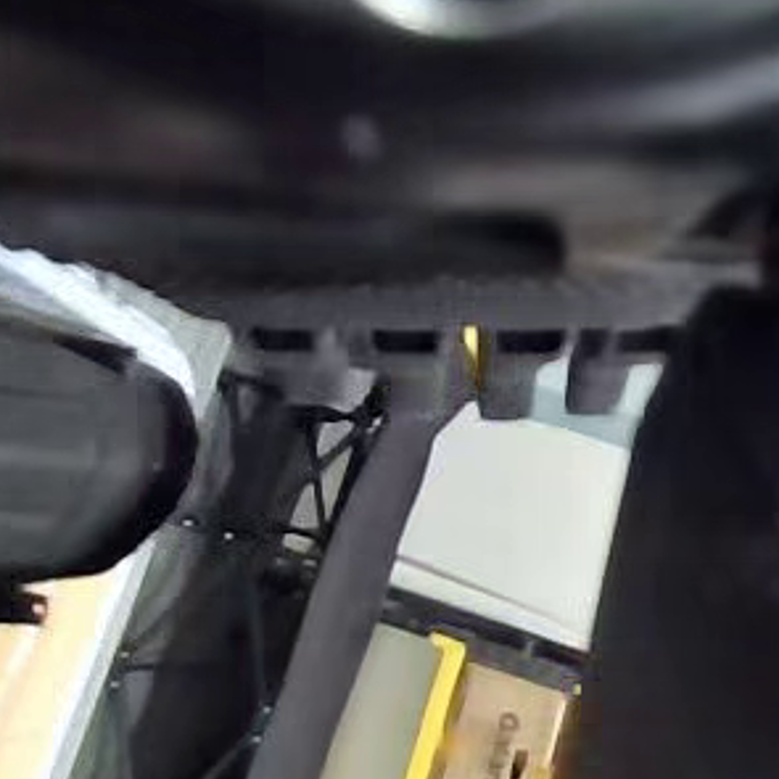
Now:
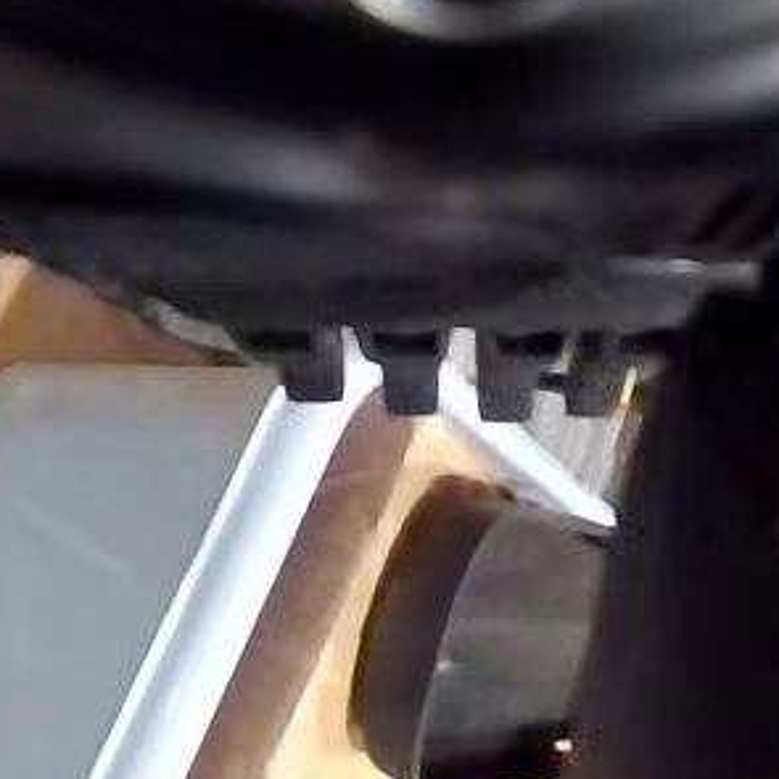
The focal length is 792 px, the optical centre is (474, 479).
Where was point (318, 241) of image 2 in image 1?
on the gripper
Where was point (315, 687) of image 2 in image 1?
out of view
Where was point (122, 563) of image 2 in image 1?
out of view
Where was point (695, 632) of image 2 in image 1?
on the gripper
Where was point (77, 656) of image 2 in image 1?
out of view
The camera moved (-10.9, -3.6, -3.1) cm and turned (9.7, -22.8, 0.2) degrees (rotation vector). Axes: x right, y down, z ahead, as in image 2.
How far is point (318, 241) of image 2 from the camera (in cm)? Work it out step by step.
Match in image 1: it moves with the camera, so can't triangulate
Depth ≈ 5.5 cm
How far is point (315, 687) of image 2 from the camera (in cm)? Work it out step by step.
Match in image 1: out of view, so can't triangulate
Depth ≈ 33.5 cm
